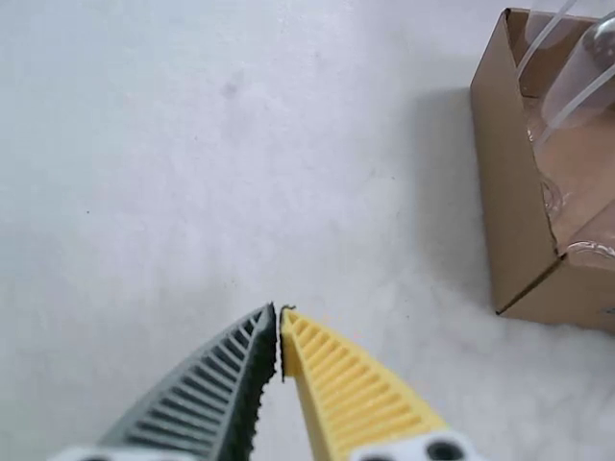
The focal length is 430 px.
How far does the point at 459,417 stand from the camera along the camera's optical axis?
0.18m

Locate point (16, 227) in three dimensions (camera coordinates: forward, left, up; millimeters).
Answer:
(203, 136, 2)

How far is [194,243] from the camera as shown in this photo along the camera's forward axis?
20.7cm

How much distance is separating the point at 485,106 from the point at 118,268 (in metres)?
0.22

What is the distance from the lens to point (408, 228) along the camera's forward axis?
8.69 inches

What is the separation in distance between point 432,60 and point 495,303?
170 millimetres

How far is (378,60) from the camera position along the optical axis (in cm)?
28.4

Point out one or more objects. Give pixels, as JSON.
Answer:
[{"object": "box", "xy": [514, 202]}]

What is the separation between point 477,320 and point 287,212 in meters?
0.10

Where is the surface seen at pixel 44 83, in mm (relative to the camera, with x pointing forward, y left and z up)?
(251, 152, 86)

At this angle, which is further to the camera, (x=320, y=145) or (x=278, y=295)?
(x=320, y=145)

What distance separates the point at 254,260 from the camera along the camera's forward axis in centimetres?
20.5

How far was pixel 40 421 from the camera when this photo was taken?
0.16 m

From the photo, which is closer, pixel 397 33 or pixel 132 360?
pixel 132 360

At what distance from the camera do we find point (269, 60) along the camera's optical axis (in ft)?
0.91

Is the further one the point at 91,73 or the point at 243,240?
the point at 91,73

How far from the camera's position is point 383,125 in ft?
0.83

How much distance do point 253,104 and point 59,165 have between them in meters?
0.11
